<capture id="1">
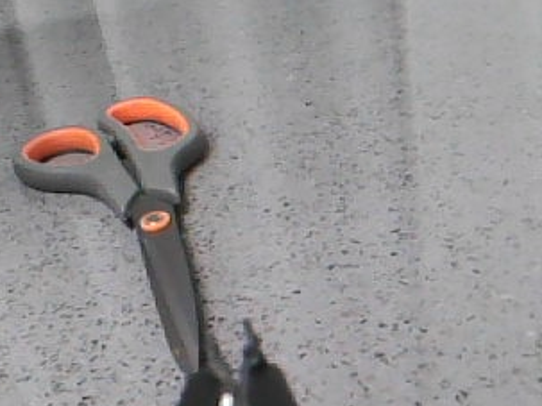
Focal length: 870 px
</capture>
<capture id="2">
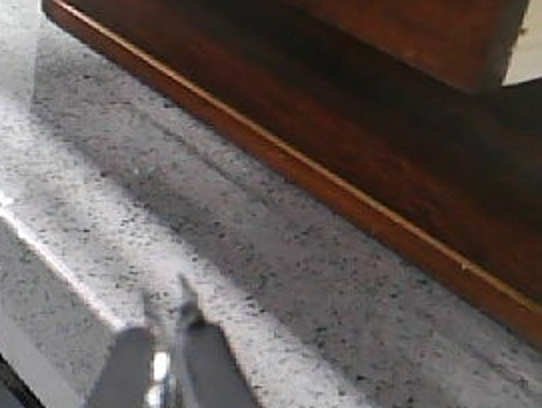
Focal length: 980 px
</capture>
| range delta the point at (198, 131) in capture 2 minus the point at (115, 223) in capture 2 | 3.3 inches. |
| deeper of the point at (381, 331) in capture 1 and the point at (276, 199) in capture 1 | The point at (276, 199) in capture 1. |
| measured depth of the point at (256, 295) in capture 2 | 13.4 inches. |
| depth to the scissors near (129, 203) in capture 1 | 12.8 inches. |
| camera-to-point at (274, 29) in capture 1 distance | 20.4 inches. |
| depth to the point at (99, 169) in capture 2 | 15.5 inches. |
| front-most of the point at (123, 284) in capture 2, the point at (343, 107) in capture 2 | The point at (123, 284) in capture 2. |
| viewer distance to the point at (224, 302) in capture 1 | 10.8 inches. |
